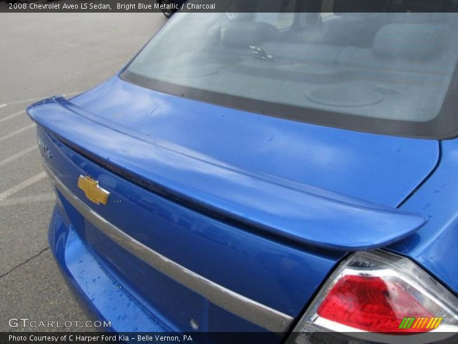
- Distance, the rear spoiler near (228, 185) to the blue car trunk lid near (229, 192)? (Unit: metres)
- 0.03 m
- What is the depth separation between the rear spoiler near (228, 185) and the rear bumper near (97, 282), the farther of the two? (Unit: metres)
- 0.47 m
- Can you estimate how far the rear bumper near (97, 282) is from the chrome trim strip near (181, 272)? (Unit: metres)
- 0.49 m
- How much distance separates the camera from the chrome trim strip? (Unit: metres)
- 1.57 m
- Tell me the distance from the viewpoint to the point at (358, 150). (Unit: metres)
- 1.63 m
